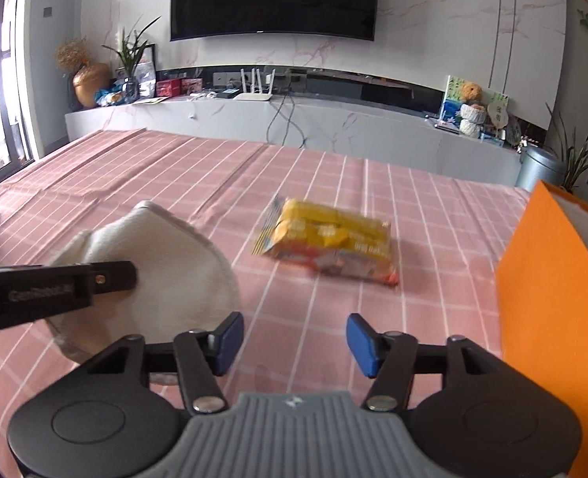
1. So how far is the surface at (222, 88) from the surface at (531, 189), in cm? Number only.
184.2
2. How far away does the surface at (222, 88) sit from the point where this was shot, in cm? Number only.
165.0
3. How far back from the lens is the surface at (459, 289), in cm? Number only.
24.6
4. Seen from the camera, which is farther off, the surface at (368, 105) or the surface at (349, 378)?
surface at (368, 105)
